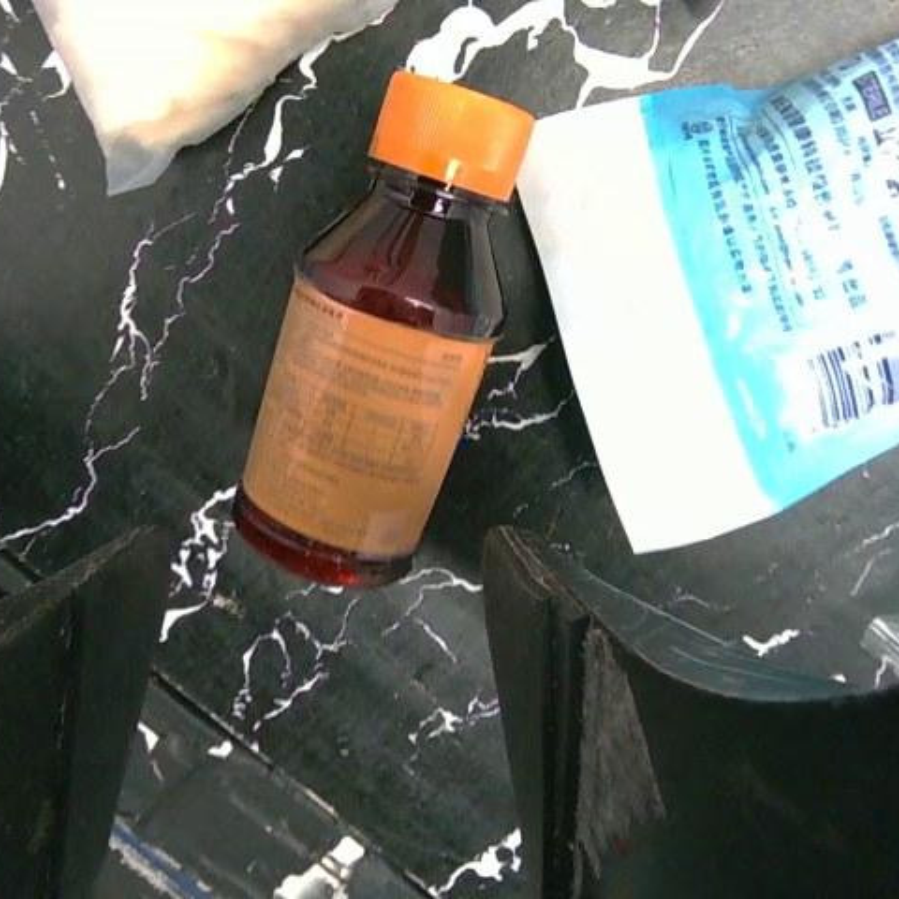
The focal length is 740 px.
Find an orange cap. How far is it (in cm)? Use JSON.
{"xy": [448, 132], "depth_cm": 13.0}
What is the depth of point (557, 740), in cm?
10.3
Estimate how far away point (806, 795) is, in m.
0.05
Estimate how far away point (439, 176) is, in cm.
13.3
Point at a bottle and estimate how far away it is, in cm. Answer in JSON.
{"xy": [394, 319], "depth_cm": 13.4}
